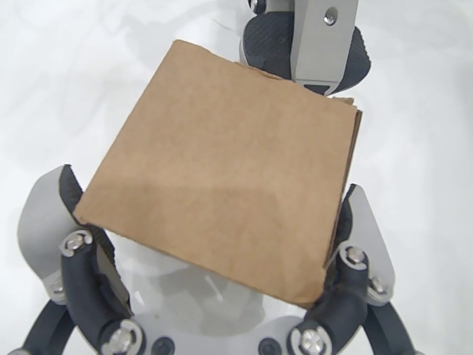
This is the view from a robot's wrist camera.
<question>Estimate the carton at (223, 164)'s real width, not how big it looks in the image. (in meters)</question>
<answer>0.084 meters</answer>
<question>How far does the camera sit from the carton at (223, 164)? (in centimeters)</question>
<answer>9.2 centimeters</answer>
